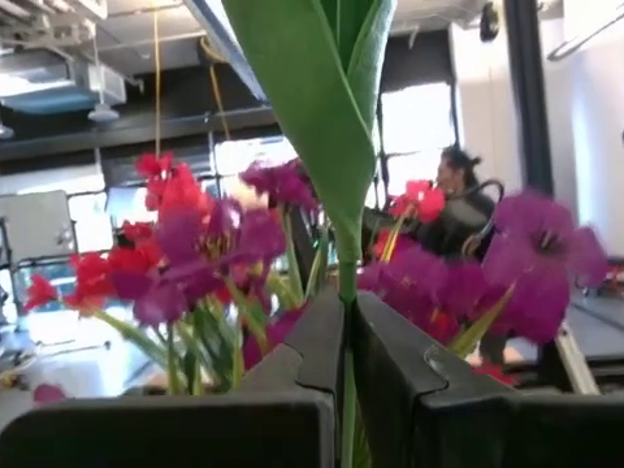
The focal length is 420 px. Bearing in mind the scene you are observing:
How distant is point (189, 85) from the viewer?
4.563 metres

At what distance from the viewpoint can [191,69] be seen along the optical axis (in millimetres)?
4563

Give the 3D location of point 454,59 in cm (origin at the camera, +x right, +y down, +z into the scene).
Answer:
(149.9, -184.1, 444.0)

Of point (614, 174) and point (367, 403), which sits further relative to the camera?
point (614, 174)

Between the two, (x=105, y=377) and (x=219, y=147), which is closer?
(x=105, y=377)

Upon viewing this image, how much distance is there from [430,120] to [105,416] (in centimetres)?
475.3

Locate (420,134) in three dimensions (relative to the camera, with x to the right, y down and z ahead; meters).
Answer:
(1.145, -1.049, 4.457)

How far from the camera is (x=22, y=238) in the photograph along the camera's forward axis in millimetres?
3978

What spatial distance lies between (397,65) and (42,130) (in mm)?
3908

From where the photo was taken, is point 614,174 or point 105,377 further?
point 614,174

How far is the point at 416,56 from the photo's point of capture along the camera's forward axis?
4.491m

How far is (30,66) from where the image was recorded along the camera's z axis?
12.414 ft

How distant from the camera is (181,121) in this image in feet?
14.972

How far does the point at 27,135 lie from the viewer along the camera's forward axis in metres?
4.534

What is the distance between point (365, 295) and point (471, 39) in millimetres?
5082

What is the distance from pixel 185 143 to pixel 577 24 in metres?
3.997

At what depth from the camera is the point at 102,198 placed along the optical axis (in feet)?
14.951
